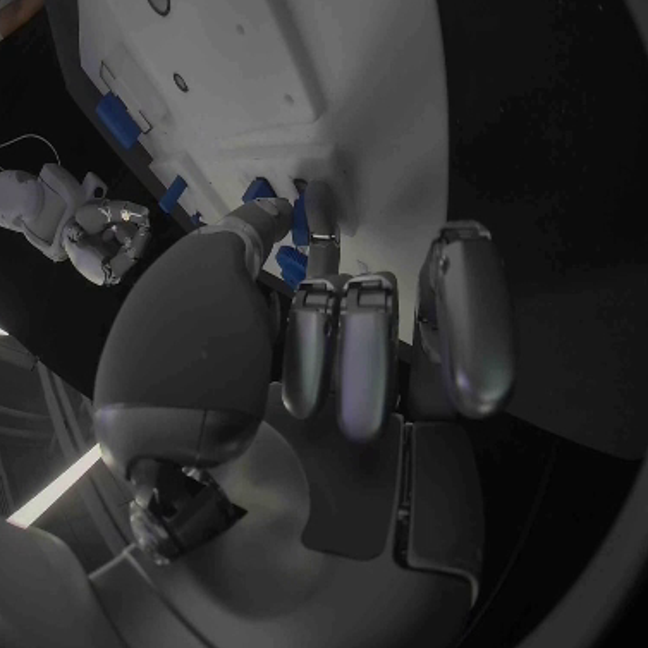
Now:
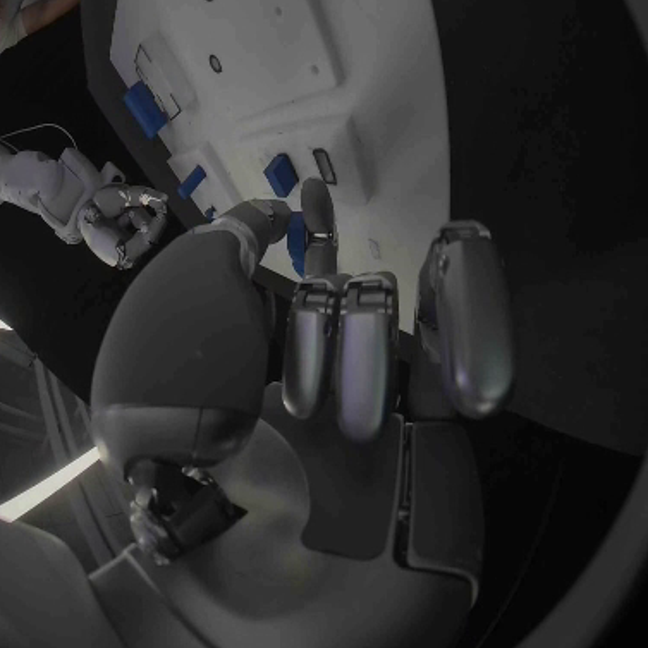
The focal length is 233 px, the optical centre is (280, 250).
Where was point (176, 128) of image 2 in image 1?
[153, 136]
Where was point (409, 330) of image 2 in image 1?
[407, 337]
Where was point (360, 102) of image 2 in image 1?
[344, 130]
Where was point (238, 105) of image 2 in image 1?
[209, 125]
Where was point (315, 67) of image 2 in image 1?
[289, 97]
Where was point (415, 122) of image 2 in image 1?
[409, 158]
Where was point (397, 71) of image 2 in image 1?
[390, 100]
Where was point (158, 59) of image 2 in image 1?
[123, 75]
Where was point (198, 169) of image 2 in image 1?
[179, 179]
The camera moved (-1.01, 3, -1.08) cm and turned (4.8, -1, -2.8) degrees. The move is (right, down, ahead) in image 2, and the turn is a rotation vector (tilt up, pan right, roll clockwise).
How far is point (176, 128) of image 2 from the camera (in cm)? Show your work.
Same point in image 1: (153, 136)
Lens distortion: too large to triangulate
Depth ≈ 27.0 cm
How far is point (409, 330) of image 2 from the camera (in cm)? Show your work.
Same point in image 1: (407, 337)
Lens distortion: too large to triangulate
Depth ≈ 22.7 cm
